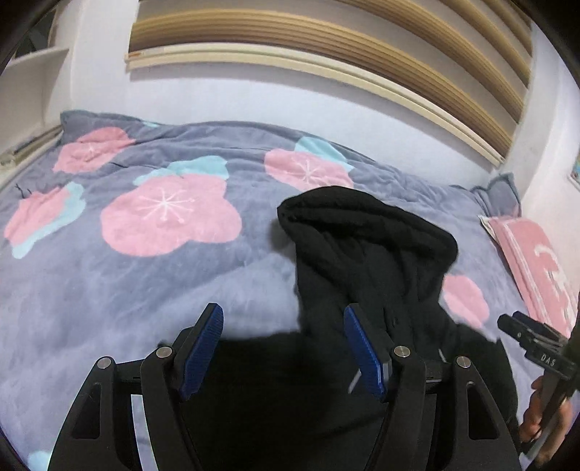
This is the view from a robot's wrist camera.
Q: What's the distance to the point at (x=312, y=398) from the camera position?
A) 9 centimetres
B) 31 centimetres
C) 17 centimetres
A: C
Q: depth of the point at (x=469, y=242)
A) 26 centimetres
B) 155 centimetres
C) 86 centimetres
D) 48 centimetres
A: D
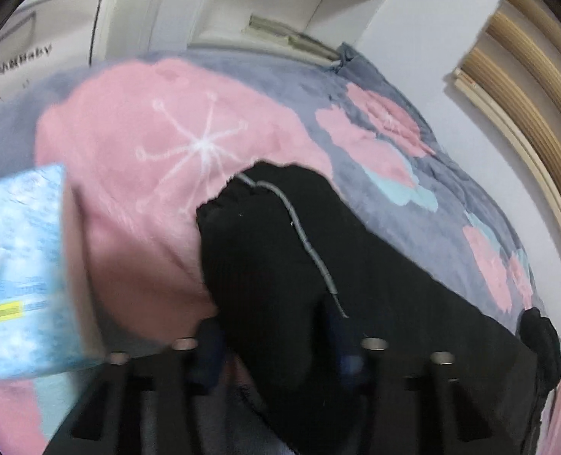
Q: What's the distance to the point at (x=111, y=317) from the camera position?
A) 15 centimetres
B) 8 centimetres
A: B
Q: depth of the point at (x=274, y=249)
A) 5 centimetres
B) 53 centimetres
C) 11 centimetres
D) 24 centimetres
A: C
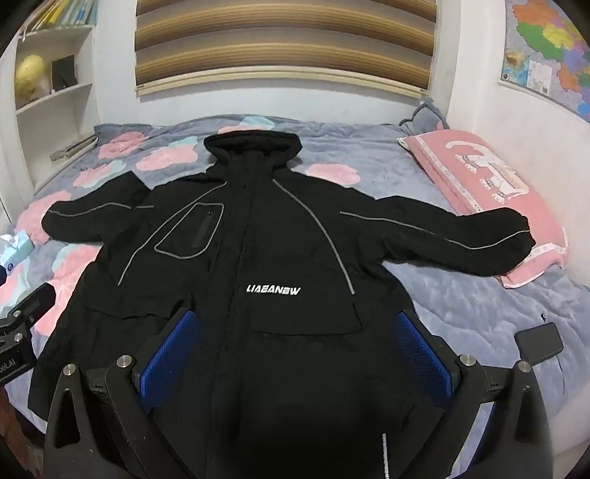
Q: What's the distance to the point at (x=426, y=162) from the camera position?
A) 31 centimetres
B) 70 centimetres
C) 46 centimetres
A: B
Q: depth of the point at (x=471, y=313)
A) 14 centimetres
B) 30 centimetres
C) 7 centimetres
A: B
